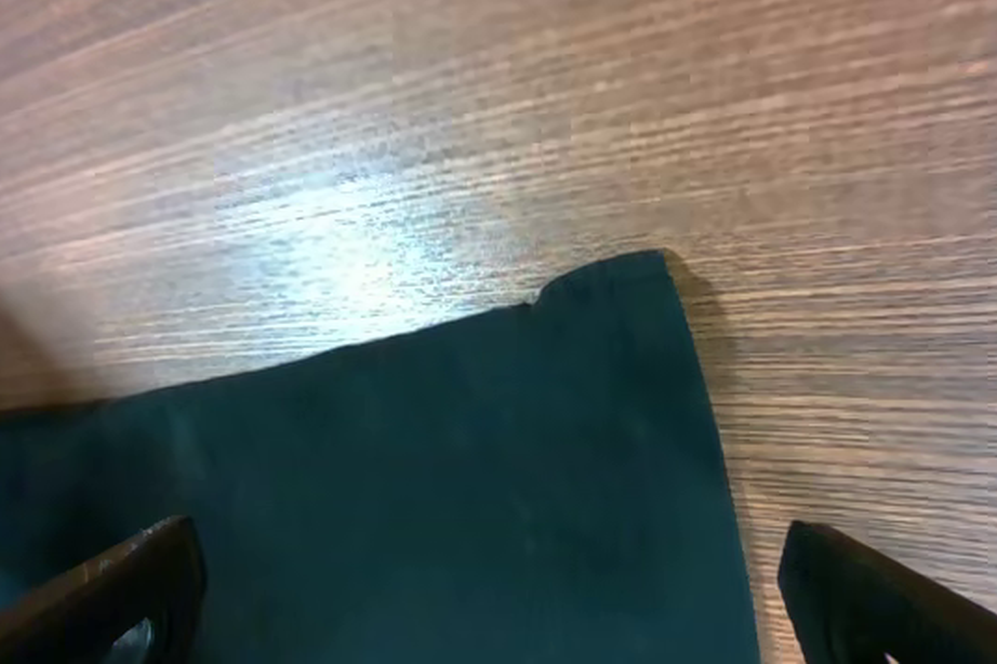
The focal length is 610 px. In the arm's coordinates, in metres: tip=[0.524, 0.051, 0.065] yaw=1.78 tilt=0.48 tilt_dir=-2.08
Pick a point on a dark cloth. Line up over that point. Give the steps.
Dark cloth: pixel (447, 484)
Going straight down, the gripper lands at: (608, 426)
Gap right in the image ≈ -0.049 m
Gap up in the image ≈ -0.024 m
Image right, in the arm's axes = (cos(yaw), sin(yaw)) = (cos(1.78), sin(1.78)) = (-0.208, 0.978)
Image up, in the arm's axes = (-sin(yaw), cos(yaw)) = (-0.978, -0.208)
Move = gap right · image right + gap up · image up = -0.049 · (-0.208, 0.978) + (-0.024) · (-0.978, -0.208) = (0.034, -0.043) m
Target = tip + move = (0.524, 0.051) + (0.034, -0.043) = (0.558, 0.008) m
Length of the move = √(0.034² + (-0.043)²) = 0.055 m
Lined up already (within 0.02 m)? 0.055 ≥ 0.02, so no
